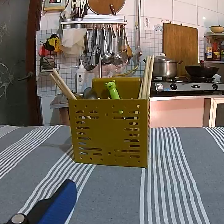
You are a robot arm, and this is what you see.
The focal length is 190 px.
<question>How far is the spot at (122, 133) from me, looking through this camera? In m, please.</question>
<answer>0.34</answer>
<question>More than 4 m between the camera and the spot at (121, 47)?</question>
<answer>No</answer>
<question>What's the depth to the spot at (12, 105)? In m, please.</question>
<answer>1.63</answer>
